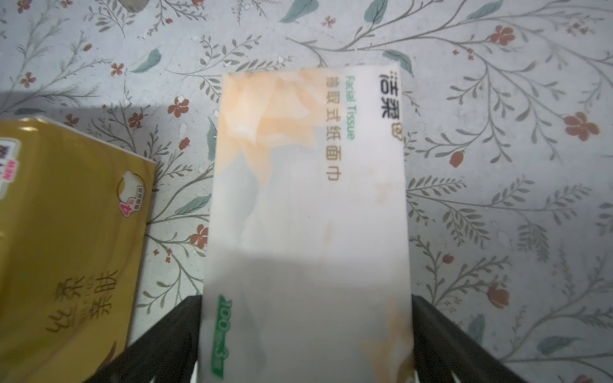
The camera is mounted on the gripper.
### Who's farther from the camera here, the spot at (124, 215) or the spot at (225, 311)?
The spot at (124, 215).

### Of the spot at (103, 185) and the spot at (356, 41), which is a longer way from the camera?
The spot at (356, 41).

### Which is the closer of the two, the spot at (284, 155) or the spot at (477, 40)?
The spot at (284, 155).

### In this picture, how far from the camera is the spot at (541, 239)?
13.1 centimeters.

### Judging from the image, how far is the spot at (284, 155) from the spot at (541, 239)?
16.4 centimeters.

